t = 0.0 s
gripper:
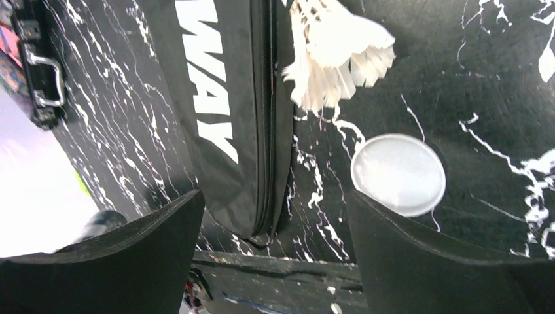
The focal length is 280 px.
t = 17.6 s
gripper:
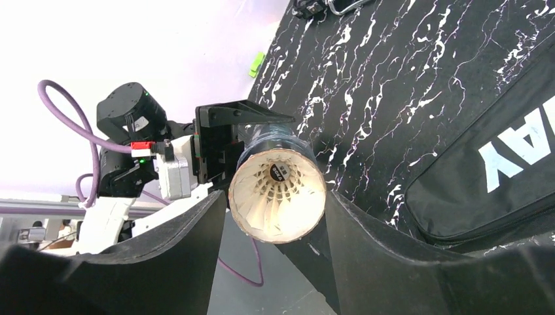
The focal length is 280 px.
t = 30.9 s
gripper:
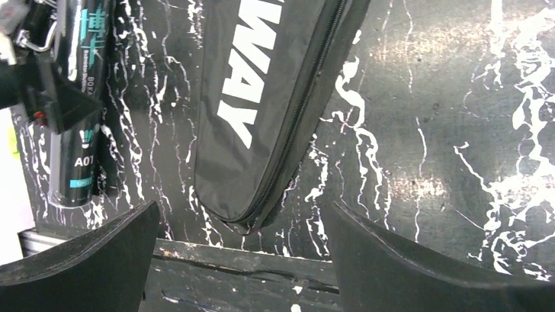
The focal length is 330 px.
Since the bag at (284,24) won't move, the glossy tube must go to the right in the image to meet it.
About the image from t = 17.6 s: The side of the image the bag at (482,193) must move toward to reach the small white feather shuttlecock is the left.
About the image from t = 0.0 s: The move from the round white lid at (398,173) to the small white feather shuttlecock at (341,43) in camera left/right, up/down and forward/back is 5.6 cm left, 7.0 cm up and 6.4 cm back.
